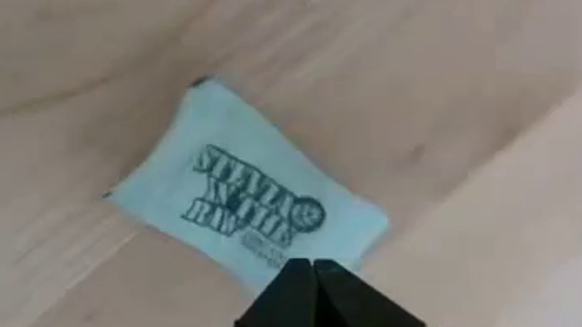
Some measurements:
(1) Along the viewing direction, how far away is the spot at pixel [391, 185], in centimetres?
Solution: Roughly 13.1 cm from the viewpoint.
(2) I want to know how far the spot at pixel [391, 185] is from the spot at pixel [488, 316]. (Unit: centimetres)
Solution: roughly 5.7 cm
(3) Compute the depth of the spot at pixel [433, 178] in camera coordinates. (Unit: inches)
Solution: It's 5.3 in away.
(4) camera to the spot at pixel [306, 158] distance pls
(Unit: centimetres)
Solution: Depth: 12.0 cm.
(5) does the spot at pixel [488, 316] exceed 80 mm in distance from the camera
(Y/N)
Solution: Y.
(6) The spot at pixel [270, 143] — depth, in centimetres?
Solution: Approximately 11.6 cm.
